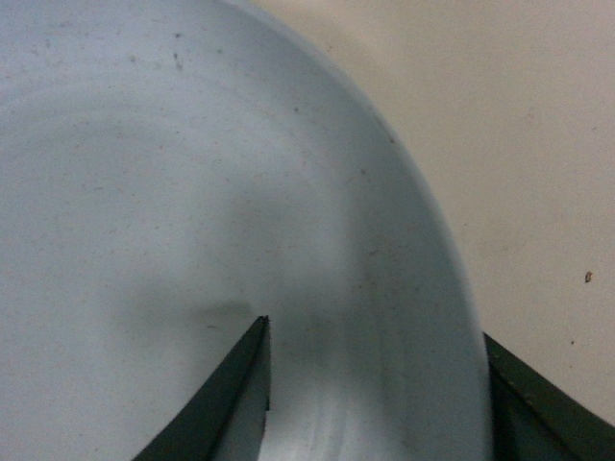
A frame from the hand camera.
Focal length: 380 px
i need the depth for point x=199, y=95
11 cm

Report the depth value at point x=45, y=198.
12 cm

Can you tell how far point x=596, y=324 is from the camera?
10 cm

